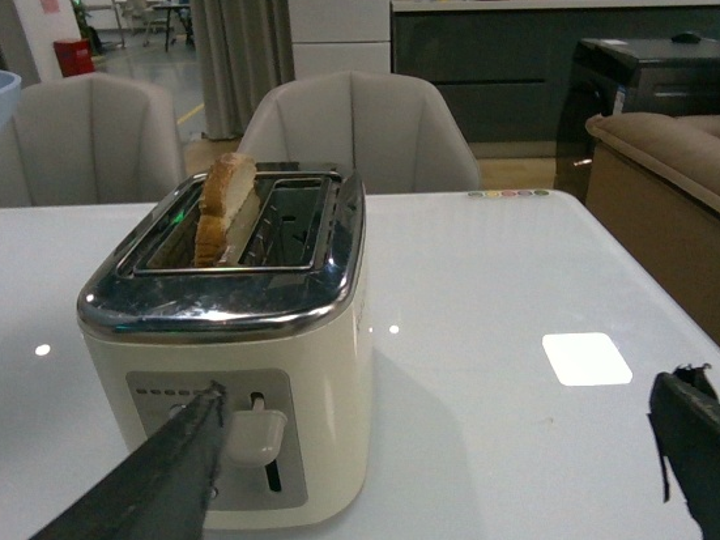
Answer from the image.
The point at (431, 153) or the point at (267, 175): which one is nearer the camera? The point at (267, 175).
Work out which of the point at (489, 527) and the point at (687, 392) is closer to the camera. The point at (687, 392).
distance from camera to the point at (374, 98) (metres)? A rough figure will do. Approximately 1.01 metres.
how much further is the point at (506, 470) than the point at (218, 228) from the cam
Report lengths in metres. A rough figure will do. Approximately 0.07 metres.
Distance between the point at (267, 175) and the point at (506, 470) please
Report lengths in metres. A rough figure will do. Approximately 0.30 metres.
